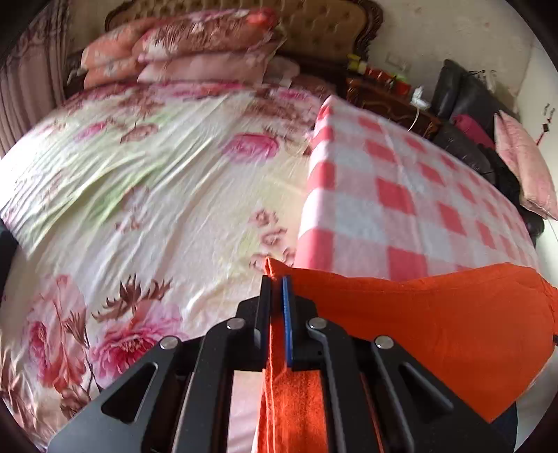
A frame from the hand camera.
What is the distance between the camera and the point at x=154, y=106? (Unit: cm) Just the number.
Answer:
57.7
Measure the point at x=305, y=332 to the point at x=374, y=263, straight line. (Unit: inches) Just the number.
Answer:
5.6
